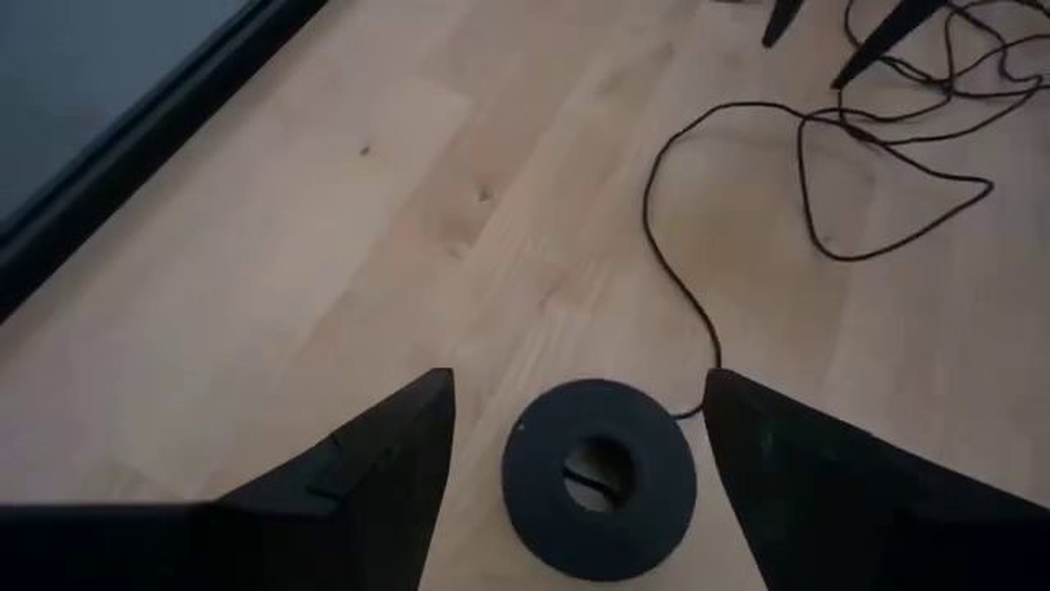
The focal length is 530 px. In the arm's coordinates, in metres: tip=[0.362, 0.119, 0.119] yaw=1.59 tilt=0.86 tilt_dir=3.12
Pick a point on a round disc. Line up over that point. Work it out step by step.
Round disc: at (542, 509)
Going straight down, the gripper lands at: (547, 477)
Error right in the image ≈ -0.002 m
Error up in the image ≈ -0.011 m
Image right, in the arm's axes = (cos(yaw), sin(yaw)) = (cos(1.59), sin(1.59)) = (-0.019, 1.000)
Image up, in the arm's axes = (-sin(yaw), cos(yaw)) = (-1.000, -0.019)
Move = error right × image right + error up × image up = -0.002 × (-0.019, 1.000) + (-0.011) × (-1.000, -0.019) = (0.011, -0.002) m
New position = tip + move = (0.362, 0.119) + (0.011, -0.002) = (0.373, 0.117) m
Length of the move = √(0.011² + (-0.002)²) = 0.011 m
Lined up before moving (within 0.02 m)? 0.011 < 0.02, so yes
